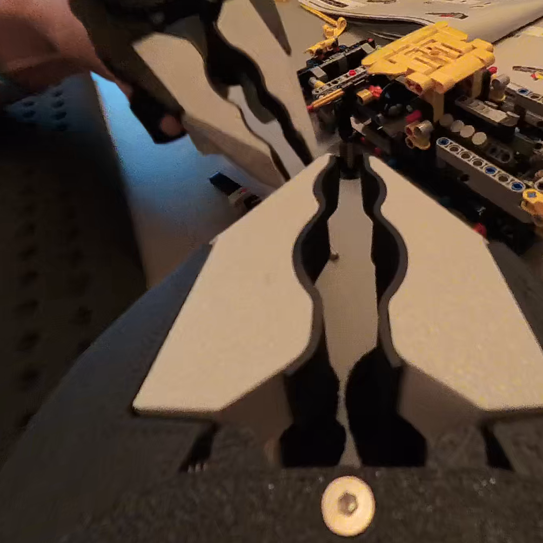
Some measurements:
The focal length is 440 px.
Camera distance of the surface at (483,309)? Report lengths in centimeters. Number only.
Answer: 7.5
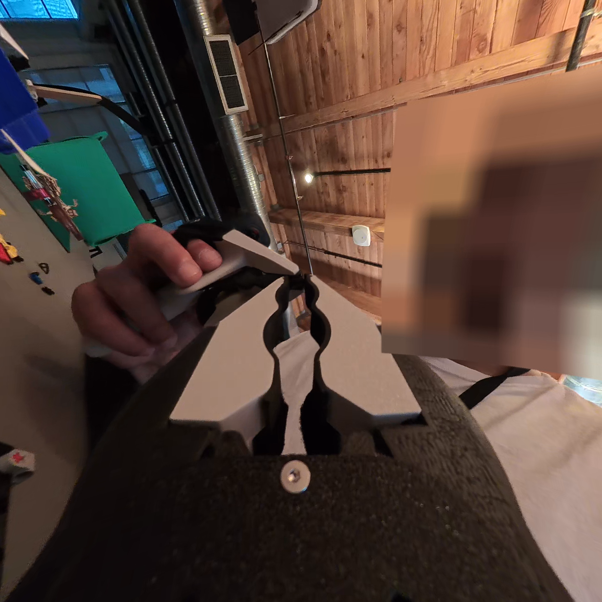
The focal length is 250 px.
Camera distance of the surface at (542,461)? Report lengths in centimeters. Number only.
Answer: 19.8
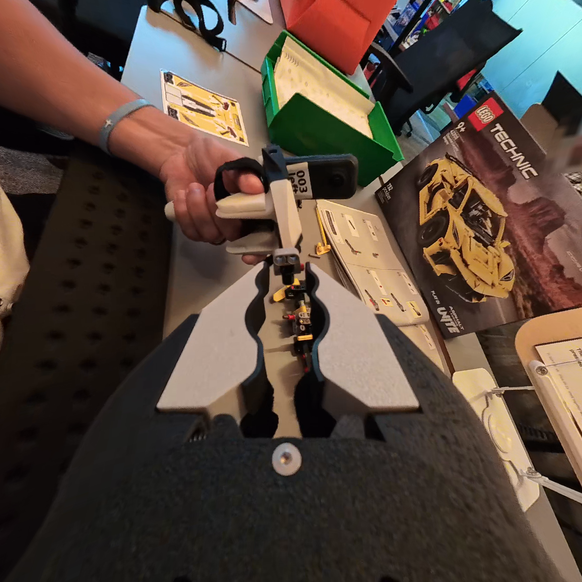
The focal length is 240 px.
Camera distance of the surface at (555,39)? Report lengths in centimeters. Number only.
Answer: 309.1
